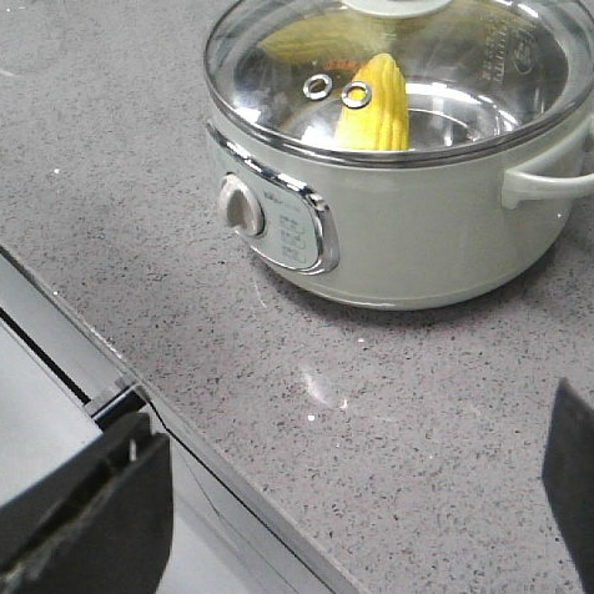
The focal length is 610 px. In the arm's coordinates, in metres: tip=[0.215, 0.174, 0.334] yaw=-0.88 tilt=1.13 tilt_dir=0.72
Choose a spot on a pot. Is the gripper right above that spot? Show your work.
Pot: at (421, 237)
Going straight down, the gripper lands: below the picture
Error right in the picture ≈ 0.032 m
Error up in the picture ≈ 0.197 m
Picture right, in the arm's axes = (cos(yaw), sin(yaw)) = (cos(-0.88), sin(-0.88)) = (0.637, -0.771)
Picture up, in the arm's axes = (-sin(yaw), cos(yaw)) = (0.771, 0.637)
Move = error right × picture right + error up × picture up = 0.032 × (0.637, -0.771) + 0.197 × (0.771, 0.637) = (0.172, 0.101) m
New position = tip + move = (0.215, 0.174) + (0.172, 0.101) = (0.387, 0.275) m
Distance to move = √(0.172² + 0.101²) = 0.199 m
Lined up (within 0.02 m)? 0.199 ≥ 0.02, so no
